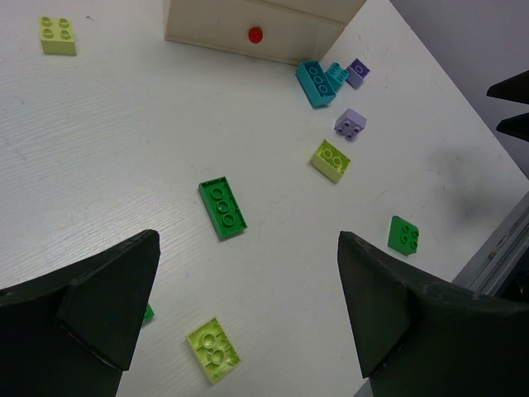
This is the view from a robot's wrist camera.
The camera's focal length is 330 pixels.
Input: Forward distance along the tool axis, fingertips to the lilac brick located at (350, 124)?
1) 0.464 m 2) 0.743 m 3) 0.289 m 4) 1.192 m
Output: 3
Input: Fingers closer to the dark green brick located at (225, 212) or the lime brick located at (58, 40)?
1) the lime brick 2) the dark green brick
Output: 2
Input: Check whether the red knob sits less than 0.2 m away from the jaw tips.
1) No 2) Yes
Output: 1
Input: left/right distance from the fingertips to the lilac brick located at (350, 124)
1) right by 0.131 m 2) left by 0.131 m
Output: 1
